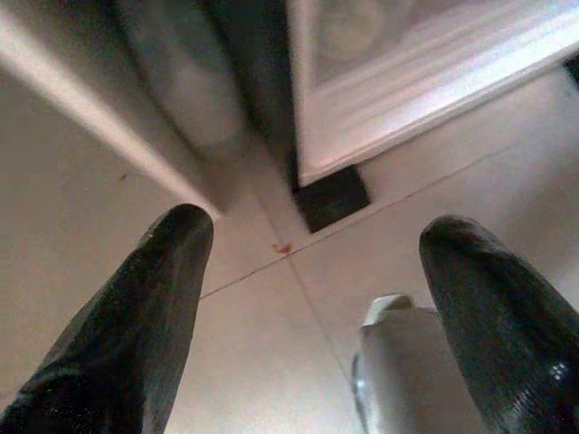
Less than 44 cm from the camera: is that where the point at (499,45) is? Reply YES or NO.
NO
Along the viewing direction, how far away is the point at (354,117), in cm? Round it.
55
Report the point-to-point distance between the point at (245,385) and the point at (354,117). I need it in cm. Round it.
45
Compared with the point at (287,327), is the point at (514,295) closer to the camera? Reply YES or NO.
YES
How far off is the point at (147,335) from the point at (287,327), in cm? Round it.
56
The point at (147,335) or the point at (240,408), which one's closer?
point at (147,335)
